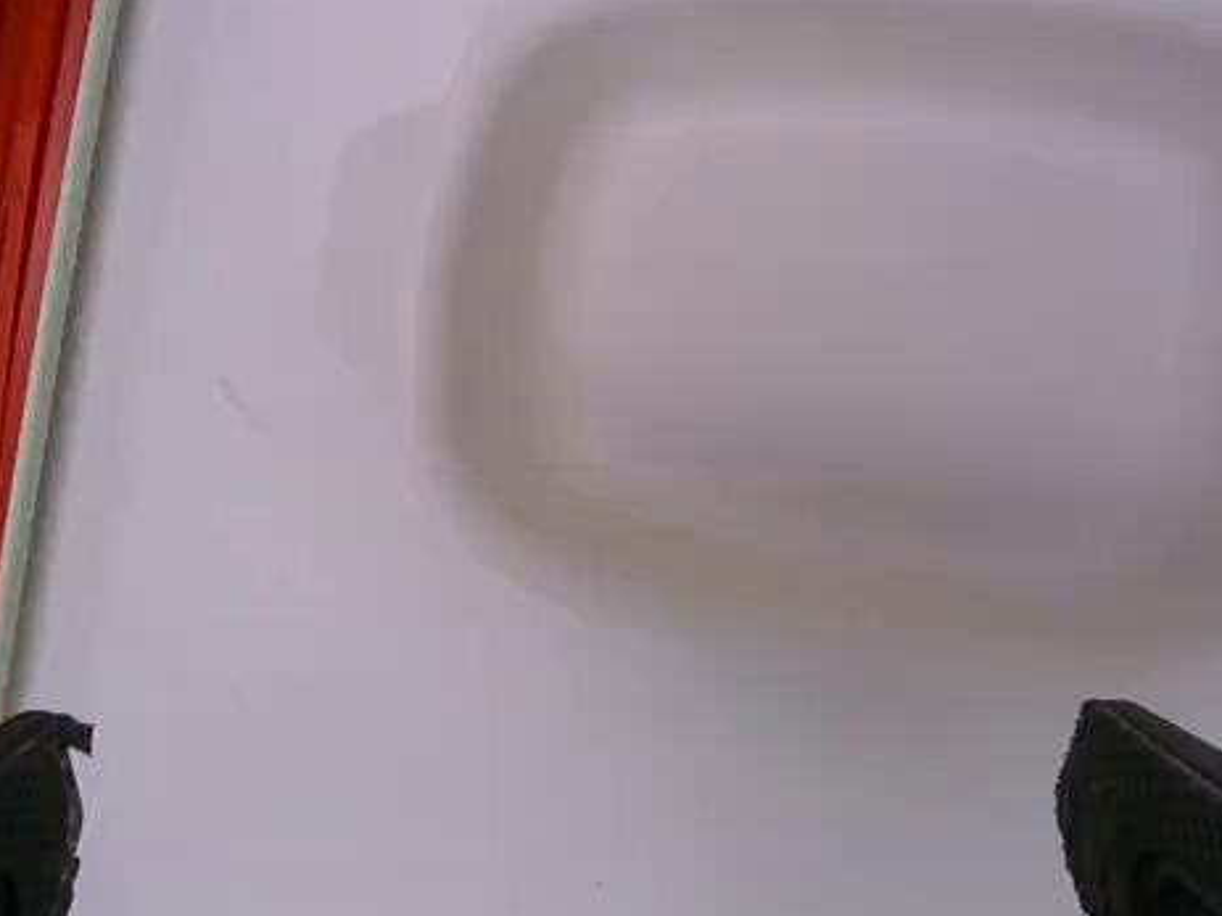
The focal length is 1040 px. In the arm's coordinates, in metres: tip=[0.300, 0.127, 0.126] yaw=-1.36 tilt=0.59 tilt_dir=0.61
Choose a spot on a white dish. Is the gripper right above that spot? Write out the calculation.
White dish: pixel (885, 326)
Where the gripper would land: (747, 583)
Error right in the image ≈ 0.033 m
Error up in the image ≈ 0.060 m
Image right, in the arm's axes = (cos(yaw), sin(yaw)) = (cos(-1.36), sin(-1.36)) = (0.209, -0.978)
Image up, in the arm's axes = (-sin(yaw), cos(yaw)) = (0.978, 0.209)
Move = error right × image right + error up × image up = 0.033 × (0.209, -0.978) + 0.060 × (0.978, 0.209) = (0.066, -0.020) m
Goal = tip + move = (0.300, 0.127) + (0.066, -0.020) = (0.366, 0.107) m
Distance to move = √(0.066² + (-0.020)²) = 0.069 m
Lined up (within 0.02 m)? 0.069 ≥ 0.02, so no
